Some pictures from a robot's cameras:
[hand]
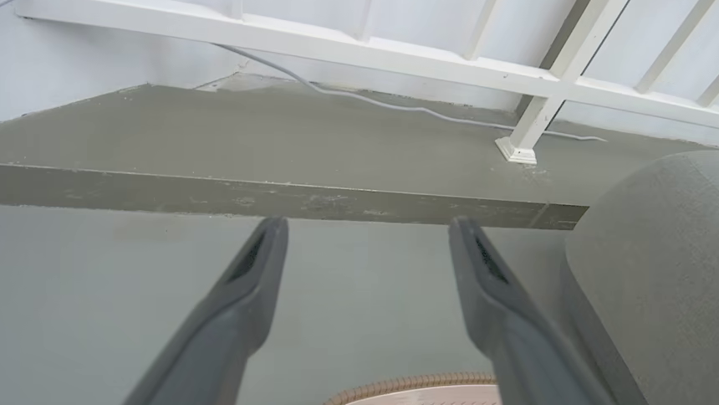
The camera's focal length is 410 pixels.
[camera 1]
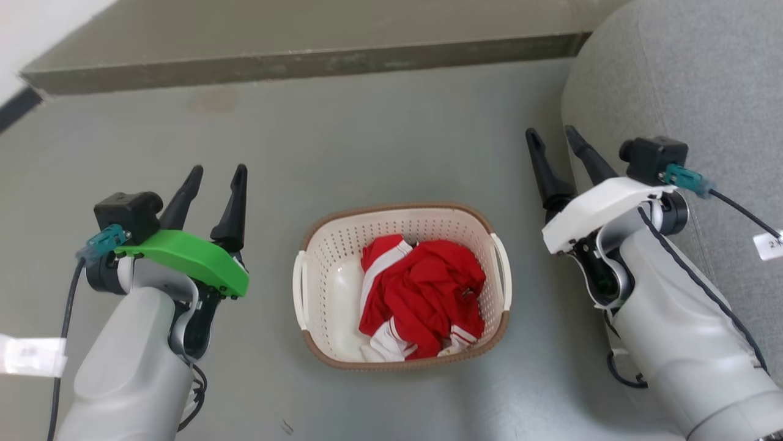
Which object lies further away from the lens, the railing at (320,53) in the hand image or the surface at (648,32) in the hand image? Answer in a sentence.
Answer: That's the surface at (648,32) in the hand image.
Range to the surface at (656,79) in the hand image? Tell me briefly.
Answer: Maybe 765 millimeters.
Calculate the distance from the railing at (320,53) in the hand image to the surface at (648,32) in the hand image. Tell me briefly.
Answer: Looks like 762 millimeters.
